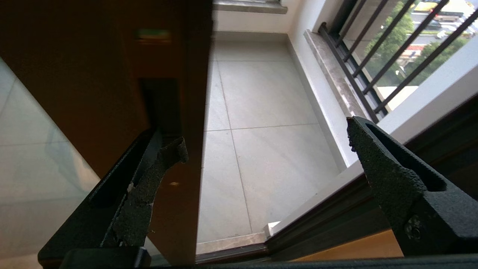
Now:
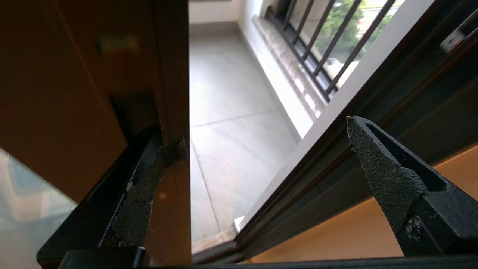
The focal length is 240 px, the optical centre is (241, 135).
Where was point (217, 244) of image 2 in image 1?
[248, 244]
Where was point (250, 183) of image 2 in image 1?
[285, 191]
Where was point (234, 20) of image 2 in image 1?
[284, 32]
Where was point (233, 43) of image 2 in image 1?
[281, 54]
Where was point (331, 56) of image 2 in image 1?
[383, 78]
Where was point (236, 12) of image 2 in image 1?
[288, 24]
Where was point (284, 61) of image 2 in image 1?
[332, 76]
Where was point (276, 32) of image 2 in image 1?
[328, 48]
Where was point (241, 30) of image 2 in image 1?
[290, 42]
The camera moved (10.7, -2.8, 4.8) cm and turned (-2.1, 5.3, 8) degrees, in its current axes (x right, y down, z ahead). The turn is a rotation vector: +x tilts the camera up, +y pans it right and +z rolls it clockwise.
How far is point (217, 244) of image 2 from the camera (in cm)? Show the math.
In image 1: (248, 244)
Lens distortion: small
With the camera's turn undone = (248, 244) rotated by (2.1, -5.3, -8) degrees = (240, 233)
Parallax in x = 240 − 217 = 23 px
Pixels from centre = 240 − 241 = -1 px
Depth = (focal length × move right − pixels from centre × move ahead) ÷ parallax = (240 × 10.7 − (-1) × 4.8) ÷ 23 = (2568 − (-4.8)) ÷ 23 = 2572.8 ÷ 23 = 111.9 cm
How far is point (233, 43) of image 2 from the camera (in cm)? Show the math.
In image 1: (281, 54)
Lens distortion: small
With the camera's turn undone = (281, 54) rotated by (2.1, -5.3, -8) degrees = (247, 42)
Parallax in x = 247 − 233 = 14 px
Pixels from centre = 247 − 241 = 6 px
Depth = (focal length × move right − pixels from centre × move ahead) ÷ parallax = (240 × 10.7 − 6 × 4.8) ÷ 14 = (2568 − 28.8) ÷ 14 = 2539.2 ÷ 14 = 181.4 cm
